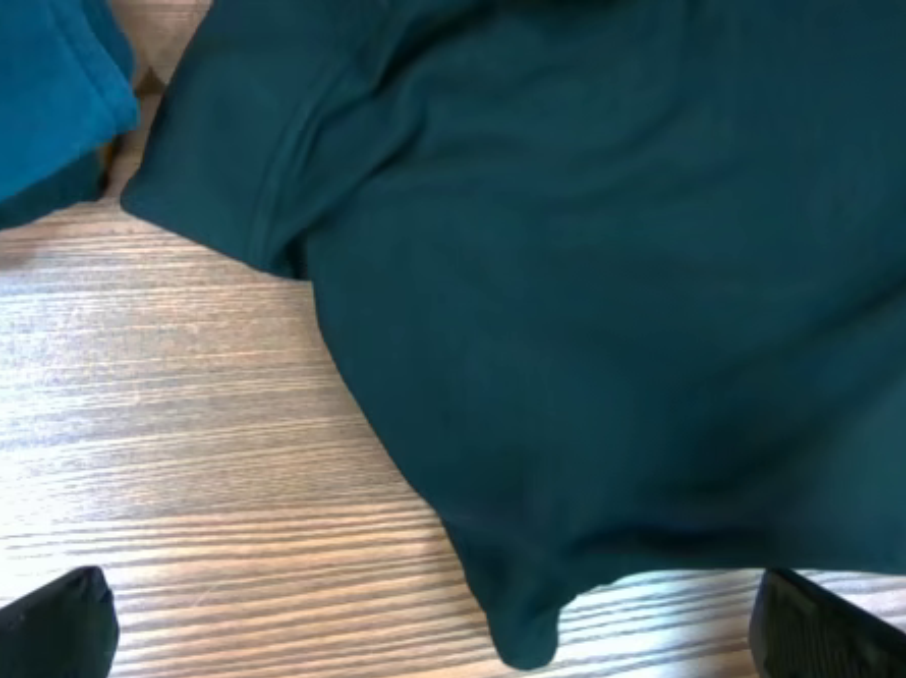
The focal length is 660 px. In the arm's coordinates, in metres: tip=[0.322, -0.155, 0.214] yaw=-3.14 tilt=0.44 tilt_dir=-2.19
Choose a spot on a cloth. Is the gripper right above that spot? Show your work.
Cloth: pixel (678, 231)
Going straight down, the gripper lands at: (309, 391)
Offset right in the image: about 0.195 m
Offset up in the image: about 0.083 m
Image right, in the arm's axes = (cos(yaw), sin(yaw)) = (cos(-3.14), sin(-3.14)) = (-1.000, -0.002)
Image up, in the arm's axes = (-sin(yaw), cos(yaw)) = (0.002, -1.000)
Move = offset right * image right + offset up * image up = 0.195 * (-1.000, -0.002) + 0.083 * (0.002, -1.000) = (-0.195, -0.083) m
Goal = tip + move = (0.322, -0.155) + (-0.195, -0.083) = (0.127, -0.238) m
Distance to move = sqrt((-0.195)^2 + (-0.083)^2) = 0.212 m
Lined up (within 0.02 m)? 0.212 >= 0.02, so no
